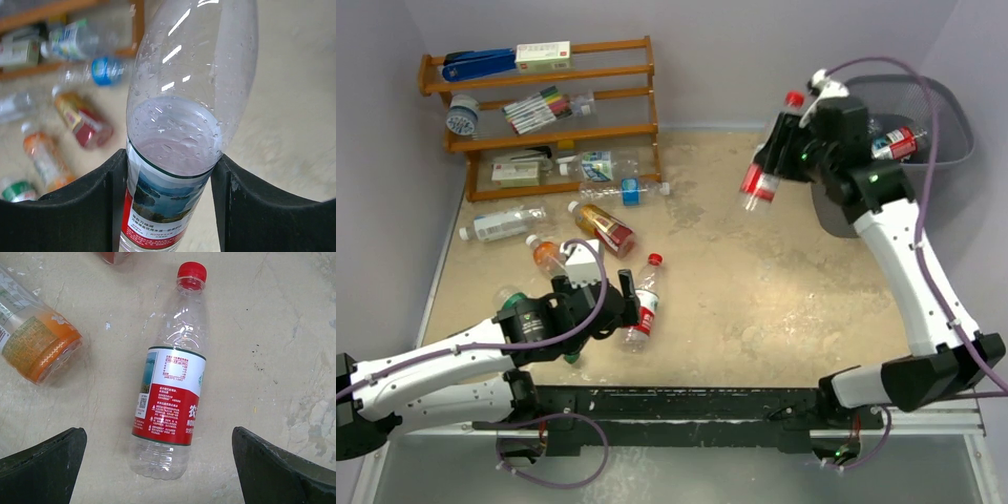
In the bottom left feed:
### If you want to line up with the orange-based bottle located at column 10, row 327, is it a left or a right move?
That's left.

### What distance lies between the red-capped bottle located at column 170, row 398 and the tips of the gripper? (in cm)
I estimate 8.6 cm.

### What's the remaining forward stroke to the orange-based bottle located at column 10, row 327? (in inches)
Estimated 3.6 in.

